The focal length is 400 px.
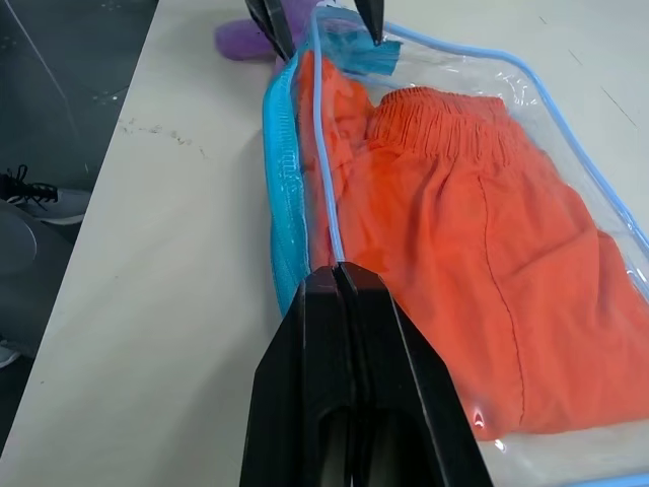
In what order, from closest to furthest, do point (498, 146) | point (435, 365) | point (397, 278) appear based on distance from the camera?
point (435, 365) → point (397, 278) → point (498, 146)

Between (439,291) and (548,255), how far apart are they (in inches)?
2.34

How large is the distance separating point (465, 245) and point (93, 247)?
16.5 centimetres

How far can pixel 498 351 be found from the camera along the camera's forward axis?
130 millimetres

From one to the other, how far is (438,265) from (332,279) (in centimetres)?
7.1

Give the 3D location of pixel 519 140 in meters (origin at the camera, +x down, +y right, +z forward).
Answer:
(-0.051, 0.104, 0.206)

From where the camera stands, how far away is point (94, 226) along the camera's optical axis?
195 millimetres

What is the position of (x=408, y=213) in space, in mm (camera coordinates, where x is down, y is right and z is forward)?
(-10, 34, 155)

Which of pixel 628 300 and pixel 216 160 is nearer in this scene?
pixel 628 300

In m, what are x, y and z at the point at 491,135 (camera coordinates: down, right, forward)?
(-0.050, 0.084, 0.194)

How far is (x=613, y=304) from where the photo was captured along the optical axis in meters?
0.160

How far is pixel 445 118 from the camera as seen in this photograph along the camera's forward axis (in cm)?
18.6

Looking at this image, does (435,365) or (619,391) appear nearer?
(435,365)

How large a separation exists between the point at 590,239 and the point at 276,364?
168 millimetres

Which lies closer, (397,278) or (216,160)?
(397,278)

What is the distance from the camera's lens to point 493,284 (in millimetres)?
145

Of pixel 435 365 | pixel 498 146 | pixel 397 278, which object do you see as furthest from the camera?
pixel 498 146

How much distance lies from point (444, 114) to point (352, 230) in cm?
8.6

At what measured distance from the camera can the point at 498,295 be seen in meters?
0.143

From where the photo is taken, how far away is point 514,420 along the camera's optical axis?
12.3 cm

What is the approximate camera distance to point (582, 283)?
6.33 inches

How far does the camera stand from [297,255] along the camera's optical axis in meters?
0.120
